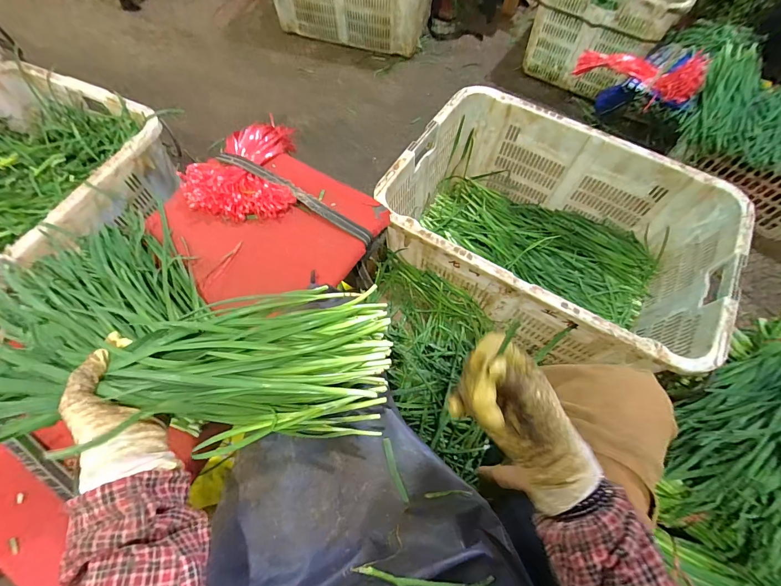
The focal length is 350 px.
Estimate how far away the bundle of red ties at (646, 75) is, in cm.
105.8
